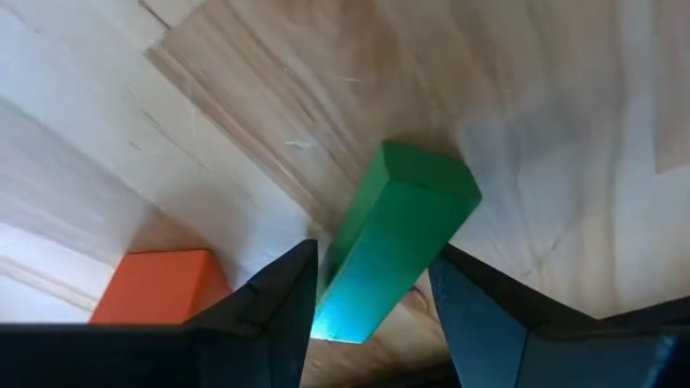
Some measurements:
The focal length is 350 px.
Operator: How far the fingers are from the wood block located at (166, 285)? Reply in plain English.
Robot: From the fingertips, the distance to the wood block located at (166, 285) comes to 0.064 m.
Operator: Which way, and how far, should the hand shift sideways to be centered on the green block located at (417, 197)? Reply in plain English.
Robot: Measured sideways from the fingers, the position of the green block located at (417, 197) is 0.006 m right.
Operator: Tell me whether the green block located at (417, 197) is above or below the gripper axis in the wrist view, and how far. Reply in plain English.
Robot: Looking through the wrist camera, the vertical separation between the gripper's forward line and the green block located at (417, 197) is 0.028 m up.
